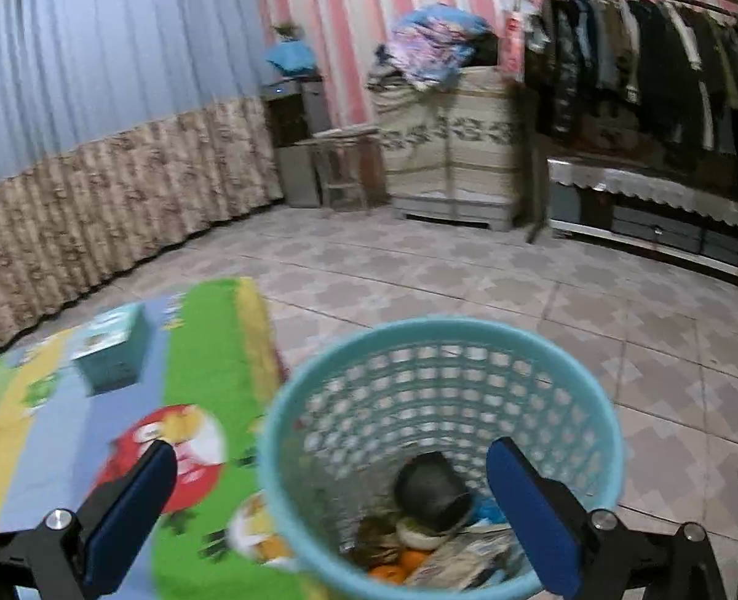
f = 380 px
<question>which one is more distant the surface at column 325, row 37 or the flat wrapper at column 464, row 557
Format: JSON</question>
<answer>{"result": "surface at column 325, row 37"}</answer>
<question>So how far away from us is the black cup at column 430, row 489 in this picture (metres)? Format: JSON</question>
<answer>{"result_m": 0.3}</answer>
<question>Does the surface at column 388, row 421 or the surface at column 367, row 168 sit farther from the camera? Format: JSON</question>
<answer>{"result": "surface at column 367, row 168"}</answer>
<question>ok so the surface at column 310, row 580 and the surface at column 238, row 157, which one is further away from the camera in this shot
Format: JSON</question>
<answer>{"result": "surface at column 238, row 157"}</answer>
<question>Give me the depth of the surface at column 21, row 220. I need it in metres. Format: JSON</question>
<answer>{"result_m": 1.5}</answer>
